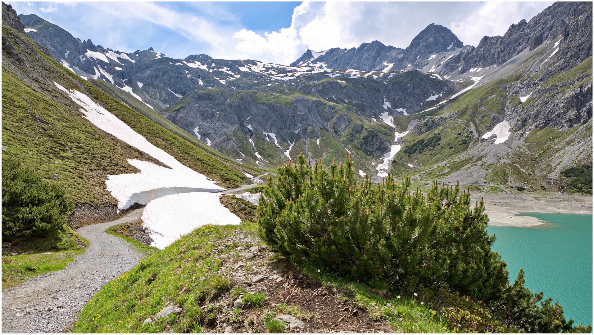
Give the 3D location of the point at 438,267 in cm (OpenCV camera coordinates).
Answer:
(393, 279, 635)

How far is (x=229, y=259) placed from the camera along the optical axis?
9078 millimetres

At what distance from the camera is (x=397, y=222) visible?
662cm

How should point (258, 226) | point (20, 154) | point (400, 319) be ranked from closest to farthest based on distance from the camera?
point (400, 319) < point (258, 226) < point (20, 154)

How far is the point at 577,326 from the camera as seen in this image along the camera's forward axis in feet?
29.1

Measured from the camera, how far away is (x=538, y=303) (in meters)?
28.7

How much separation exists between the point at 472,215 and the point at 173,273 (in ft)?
39.4

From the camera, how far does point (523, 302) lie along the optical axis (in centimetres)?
906

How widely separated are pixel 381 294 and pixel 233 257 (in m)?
5.67

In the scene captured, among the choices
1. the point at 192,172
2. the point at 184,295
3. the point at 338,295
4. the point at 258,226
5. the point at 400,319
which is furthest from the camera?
the point at 192,172

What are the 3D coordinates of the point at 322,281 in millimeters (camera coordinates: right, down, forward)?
(756, 3386, 6770)

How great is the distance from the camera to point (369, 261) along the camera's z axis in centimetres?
640

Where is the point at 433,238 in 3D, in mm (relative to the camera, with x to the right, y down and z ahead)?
(4040, 2084, 6730)

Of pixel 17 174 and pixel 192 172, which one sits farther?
pixel 192 172

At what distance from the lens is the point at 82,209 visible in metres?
24.6

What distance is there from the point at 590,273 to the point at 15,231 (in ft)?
231

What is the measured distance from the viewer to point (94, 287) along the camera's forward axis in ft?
37.9

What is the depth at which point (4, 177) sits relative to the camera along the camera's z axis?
16672mm

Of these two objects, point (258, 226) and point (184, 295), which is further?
point (258, 226)

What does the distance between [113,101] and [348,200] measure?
315ft

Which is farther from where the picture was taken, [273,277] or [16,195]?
[16,195]

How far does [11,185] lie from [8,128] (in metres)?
24.8

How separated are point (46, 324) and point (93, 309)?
4.25 ft
